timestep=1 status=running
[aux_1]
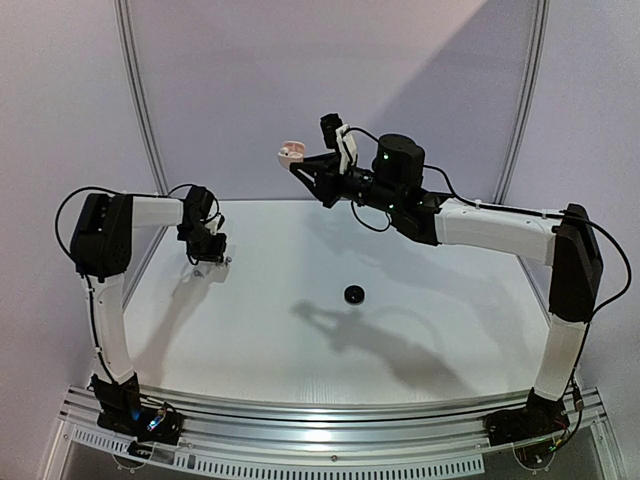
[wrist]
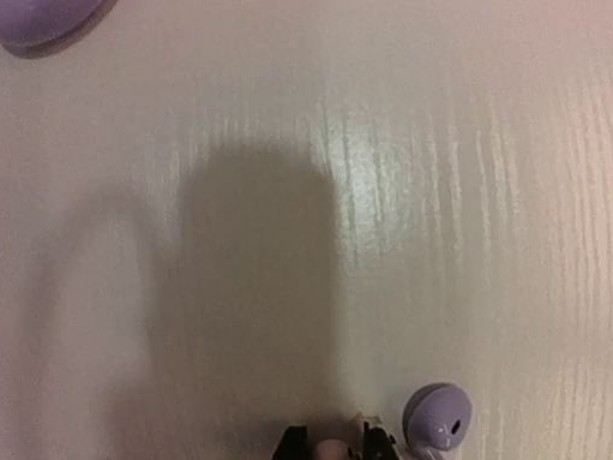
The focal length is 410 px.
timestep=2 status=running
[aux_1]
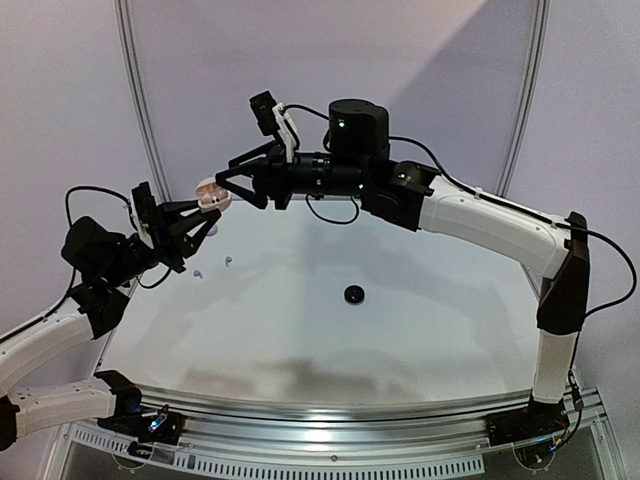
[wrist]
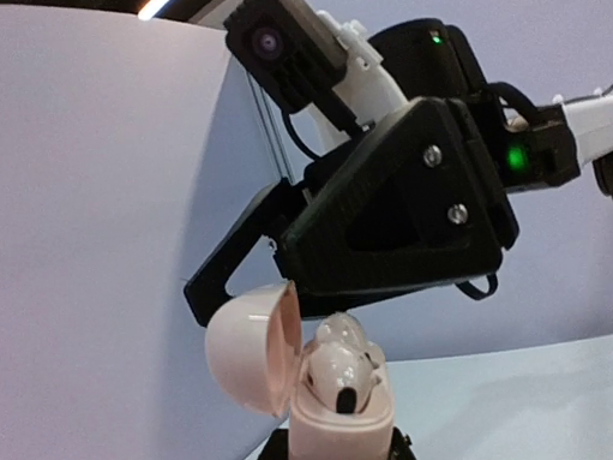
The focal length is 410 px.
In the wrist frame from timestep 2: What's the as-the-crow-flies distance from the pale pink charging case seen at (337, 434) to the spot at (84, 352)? 0.618 metres.
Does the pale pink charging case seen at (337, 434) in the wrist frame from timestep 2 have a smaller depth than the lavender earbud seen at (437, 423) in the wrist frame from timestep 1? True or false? True.
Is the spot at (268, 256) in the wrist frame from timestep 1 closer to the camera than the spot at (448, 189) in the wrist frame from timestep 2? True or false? True.
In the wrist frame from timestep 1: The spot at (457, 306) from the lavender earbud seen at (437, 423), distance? 0.029 metres.
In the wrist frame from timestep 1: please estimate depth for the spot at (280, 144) 0.091 metres.
